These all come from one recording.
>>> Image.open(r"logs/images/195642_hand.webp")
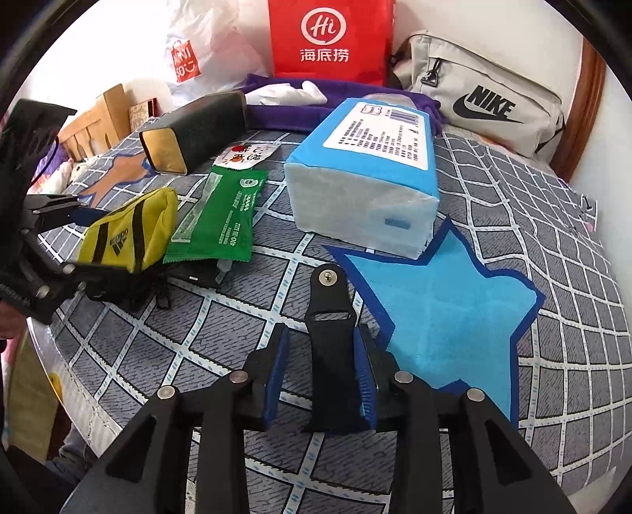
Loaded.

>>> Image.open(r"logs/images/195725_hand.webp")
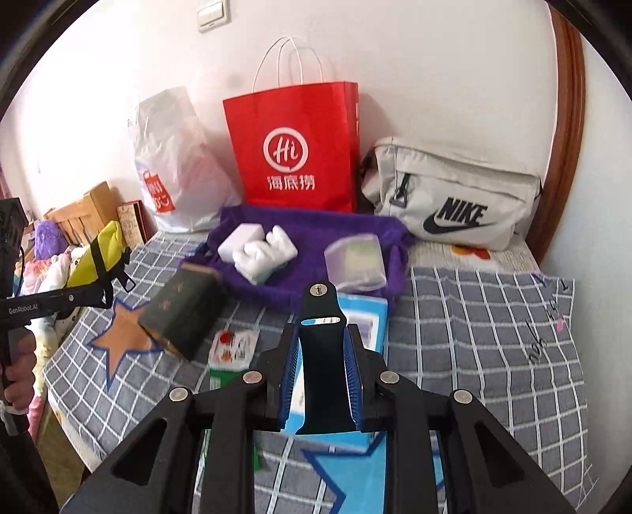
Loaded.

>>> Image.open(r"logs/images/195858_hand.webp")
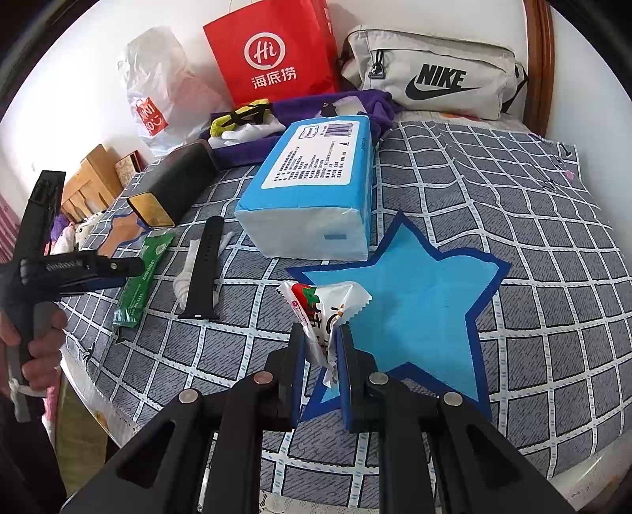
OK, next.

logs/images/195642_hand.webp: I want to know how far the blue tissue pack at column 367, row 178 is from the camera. ~118 mm.
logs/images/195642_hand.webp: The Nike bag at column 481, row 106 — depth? ~282 mm.
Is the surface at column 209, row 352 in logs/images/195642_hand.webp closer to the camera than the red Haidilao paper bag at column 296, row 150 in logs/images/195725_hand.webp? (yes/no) Yes.
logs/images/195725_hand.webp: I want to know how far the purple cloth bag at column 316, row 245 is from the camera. ~425 mm.
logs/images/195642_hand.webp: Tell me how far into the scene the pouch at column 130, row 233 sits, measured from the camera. ~139 mm.
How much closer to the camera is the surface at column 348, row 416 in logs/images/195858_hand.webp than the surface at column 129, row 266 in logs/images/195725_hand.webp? 363 mm.
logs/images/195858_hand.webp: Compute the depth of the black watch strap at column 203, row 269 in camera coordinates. ~194 mm.
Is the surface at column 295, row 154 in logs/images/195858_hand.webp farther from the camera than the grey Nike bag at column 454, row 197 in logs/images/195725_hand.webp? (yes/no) No.
